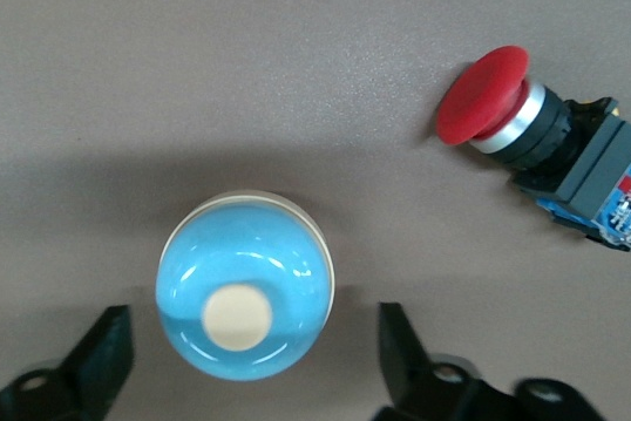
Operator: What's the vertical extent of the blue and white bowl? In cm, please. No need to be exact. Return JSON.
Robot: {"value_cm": 4}
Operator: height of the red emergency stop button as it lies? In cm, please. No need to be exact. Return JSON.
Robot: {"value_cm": 4}
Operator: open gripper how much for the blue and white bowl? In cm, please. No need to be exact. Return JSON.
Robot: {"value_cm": 6}
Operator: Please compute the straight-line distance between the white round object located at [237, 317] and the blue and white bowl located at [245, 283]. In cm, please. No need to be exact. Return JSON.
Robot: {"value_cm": 1}
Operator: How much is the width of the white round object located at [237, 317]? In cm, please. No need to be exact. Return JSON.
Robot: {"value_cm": 2}
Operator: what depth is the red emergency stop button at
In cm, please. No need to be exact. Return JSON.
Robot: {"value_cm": 13}
